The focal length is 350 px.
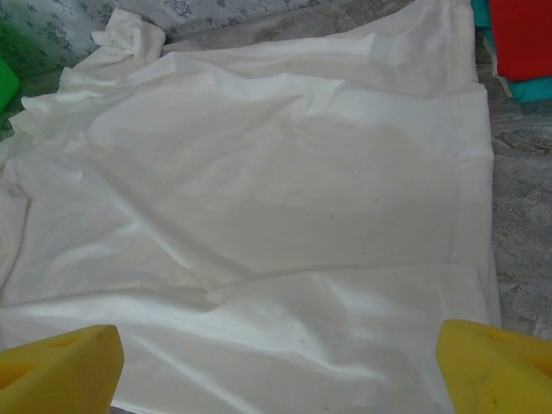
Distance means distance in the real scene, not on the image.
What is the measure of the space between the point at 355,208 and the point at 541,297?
12.2cm

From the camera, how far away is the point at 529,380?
6.2cm

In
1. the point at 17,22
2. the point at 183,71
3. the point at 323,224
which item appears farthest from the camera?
the point at 17,22

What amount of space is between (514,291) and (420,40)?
0.778 ft

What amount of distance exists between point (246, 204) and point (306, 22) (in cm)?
24.4

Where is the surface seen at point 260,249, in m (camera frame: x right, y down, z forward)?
(-0.012, 0.032, 0.267)

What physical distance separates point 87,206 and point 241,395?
257 millimetres

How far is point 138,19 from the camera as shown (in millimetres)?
492

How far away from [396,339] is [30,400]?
188mm

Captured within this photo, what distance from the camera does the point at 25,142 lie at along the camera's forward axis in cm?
47.9

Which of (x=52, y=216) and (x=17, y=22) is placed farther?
(x=17, y=22)

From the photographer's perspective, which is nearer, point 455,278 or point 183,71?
point 455,278

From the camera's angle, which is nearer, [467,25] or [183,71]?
[467,25]

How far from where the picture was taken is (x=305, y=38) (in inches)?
14.34

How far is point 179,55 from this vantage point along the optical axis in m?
0.40

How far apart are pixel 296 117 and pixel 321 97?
3.1cm

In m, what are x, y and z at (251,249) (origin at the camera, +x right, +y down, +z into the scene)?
(-0.019, 0.033, 0.269)

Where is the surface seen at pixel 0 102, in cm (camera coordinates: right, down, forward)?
(-43.3, -16.4, 54.0)

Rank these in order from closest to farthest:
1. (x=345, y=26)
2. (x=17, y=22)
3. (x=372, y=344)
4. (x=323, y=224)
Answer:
(x=372, y=344), (x=323, y=224), (x=345, y=26), (x=17, y=22)

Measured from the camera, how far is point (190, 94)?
39.9 cm

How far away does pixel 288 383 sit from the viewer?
0.21m

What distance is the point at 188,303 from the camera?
0.25m

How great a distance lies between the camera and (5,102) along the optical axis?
549 mm
